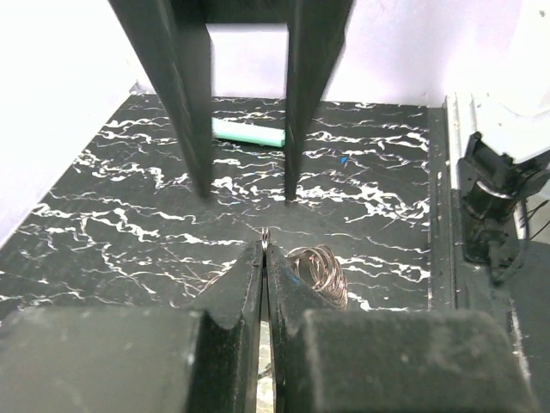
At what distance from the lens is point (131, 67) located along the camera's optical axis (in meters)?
0.847

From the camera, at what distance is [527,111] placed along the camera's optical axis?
33.0cm

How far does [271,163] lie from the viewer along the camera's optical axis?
0.628 metres

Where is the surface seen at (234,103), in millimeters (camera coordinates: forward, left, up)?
(763, 78, 239)

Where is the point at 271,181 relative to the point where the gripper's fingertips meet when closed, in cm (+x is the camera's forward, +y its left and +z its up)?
(44.9, -0.6, 6.6)

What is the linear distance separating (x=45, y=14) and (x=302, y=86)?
75.1 centimetres

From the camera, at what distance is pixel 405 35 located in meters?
0.609

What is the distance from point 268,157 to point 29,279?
0.452 m

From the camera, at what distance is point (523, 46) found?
0.303 metres

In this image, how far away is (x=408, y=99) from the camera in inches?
27.64

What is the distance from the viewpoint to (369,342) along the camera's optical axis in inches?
1.28

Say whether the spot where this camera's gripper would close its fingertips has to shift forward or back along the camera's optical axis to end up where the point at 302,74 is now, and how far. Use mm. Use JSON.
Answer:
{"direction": "back", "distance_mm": 46}

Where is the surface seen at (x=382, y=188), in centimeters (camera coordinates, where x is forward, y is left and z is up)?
(55.7, -18.9, 3.4)

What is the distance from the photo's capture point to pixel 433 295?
44.0cm

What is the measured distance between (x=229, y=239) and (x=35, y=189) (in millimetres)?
419

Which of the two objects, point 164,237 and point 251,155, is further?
point 251,155

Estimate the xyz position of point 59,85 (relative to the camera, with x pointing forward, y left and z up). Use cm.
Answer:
(67.4, 42.4, 25.0)

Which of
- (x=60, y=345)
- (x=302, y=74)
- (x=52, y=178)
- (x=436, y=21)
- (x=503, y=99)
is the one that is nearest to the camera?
(x=60, y=345)

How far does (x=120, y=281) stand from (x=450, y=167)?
22.45 inches

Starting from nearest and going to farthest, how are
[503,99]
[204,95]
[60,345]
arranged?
[60,345]
[204,95]
[503,99]

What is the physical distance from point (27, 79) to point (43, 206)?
236 mm

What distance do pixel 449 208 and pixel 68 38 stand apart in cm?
78.8

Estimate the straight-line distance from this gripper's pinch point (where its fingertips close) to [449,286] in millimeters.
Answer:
393

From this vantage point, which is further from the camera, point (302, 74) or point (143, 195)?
point (143, 195)

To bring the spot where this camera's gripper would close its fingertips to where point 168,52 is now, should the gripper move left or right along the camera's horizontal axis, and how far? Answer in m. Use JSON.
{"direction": "left", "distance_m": 0.029}

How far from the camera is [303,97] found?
0.108 m

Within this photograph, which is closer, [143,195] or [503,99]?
[503,99]
